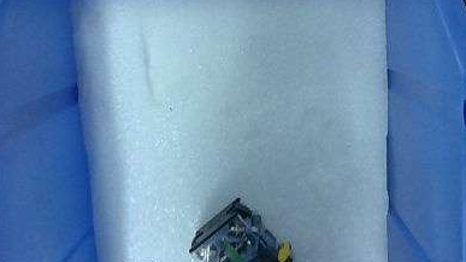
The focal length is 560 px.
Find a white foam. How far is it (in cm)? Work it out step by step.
Location: (224, 92)
Opposite edges: (92, 179), (385, 170)
Span in pixels = √((385 − 92)² + (179 − 170)²) = 293 px
Actual span ≈ 16.6 cm
Depth = focal length × actual span ÷ span in pixels = 560 × 16.6 ÷ 293 = 31.7 cm
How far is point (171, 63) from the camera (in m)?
0.307
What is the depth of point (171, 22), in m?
0.305
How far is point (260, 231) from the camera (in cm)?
30.2
